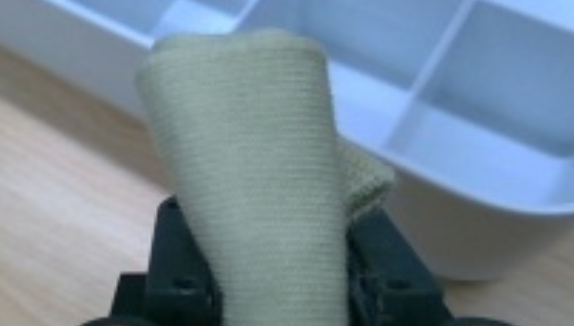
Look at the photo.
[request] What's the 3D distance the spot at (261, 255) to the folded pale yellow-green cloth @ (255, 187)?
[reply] 0.3 inches
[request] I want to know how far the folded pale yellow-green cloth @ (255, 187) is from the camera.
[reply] 3.0 inches
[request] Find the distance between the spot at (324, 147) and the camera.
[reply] 3.1 inches
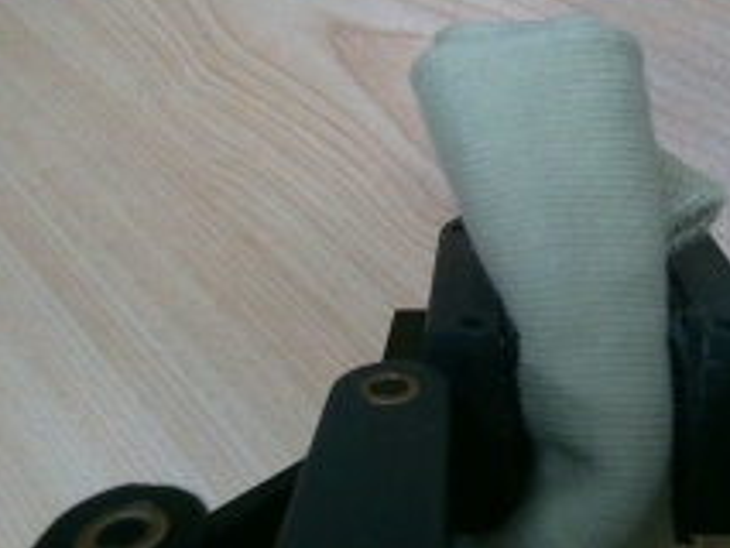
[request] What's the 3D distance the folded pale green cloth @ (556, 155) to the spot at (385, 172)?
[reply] 2.6 inches
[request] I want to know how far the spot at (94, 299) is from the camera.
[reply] 6.3 inches
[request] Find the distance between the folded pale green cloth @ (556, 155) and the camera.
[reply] 2.9 inches
